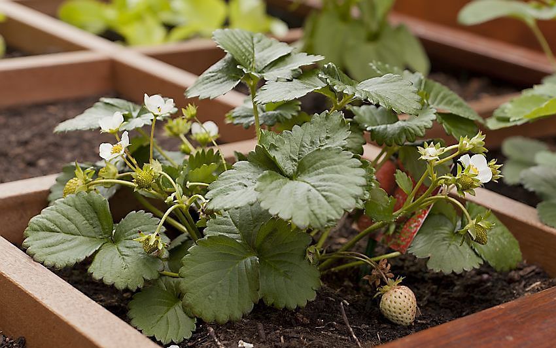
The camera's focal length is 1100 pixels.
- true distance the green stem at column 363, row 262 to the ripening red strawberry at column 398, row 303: 4.8 cm
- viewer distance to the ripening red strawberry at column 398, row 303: 71.6 cm
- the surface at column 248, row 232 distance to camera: 69.6 cm
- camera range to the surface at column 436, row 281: 80.9 cm
